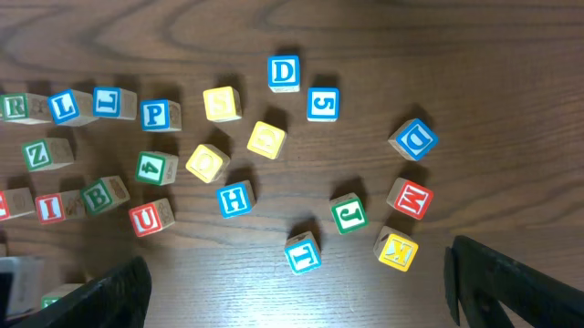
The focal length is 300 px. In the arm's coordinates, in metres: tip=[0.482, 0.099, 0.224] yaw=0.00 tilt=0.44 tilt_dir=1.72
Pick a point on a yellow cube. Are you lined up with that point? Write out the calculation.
Yellow cube: at (268, 137)
Spot straight below the gripper: (305, 196)
Offset right in the picture: about -0.036 m
Offset up in the picture: about 0.062 m
Picture right, in the arm's axes = (cos(yaw), sin(yaw)) = (cos(0.00), sin(0.00)) = (1.000, 0.000)
Picture up, in the arm's axes = (-sin(yaw), cos(yaw)) = (0.000, 1.000)
Move = offset right * picture right + offset up * picture up = -0.036 * (1.000, 0.000) + 0.062 * (0.000, 1.000) = (-0.036, 0.062) m
Target = tip + move = (0.482, 0.099) + (-0.036, 0.062) = (0.446, 0.161) m
Length of the move = sqrt((-0.036)^2 + 0.062^2) = 0.072 m
Lined up (within 0.02 m)? 0.072 >= 0.02, so no
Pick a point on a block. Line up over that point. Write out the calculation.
Block: at (412, 140)
Spot straight below the gripper: (305, 196)
Offset right in the picture: about 0.103 m
Offset up in the picture: about 0.058 m
Picture right, in the arm's axes = (cos(yaw), sin(yaw)) = (cos(0.00), sin(0.00)) = (1.000, 0.000)
Picture up, in the arm's axes = (-sin(yaw), cos(yaw)) = (0.000, 1.000)
Move = offset right * picture right + offset up * picture up = 0.103 * (1.000, 0.000) + 0.058 * (0.000, 1.000) = (0.103, 0.058) m
Target = tip + move = (0.482, 0.099) + (0.103, 0.058) = (0.585, 0.157) m
Length of the move = sqrt(0.103^2 + 0.058^2) = 0.118 m
Lined up before moving (within 0.02 m)? 0.118 >= 0.02, so no
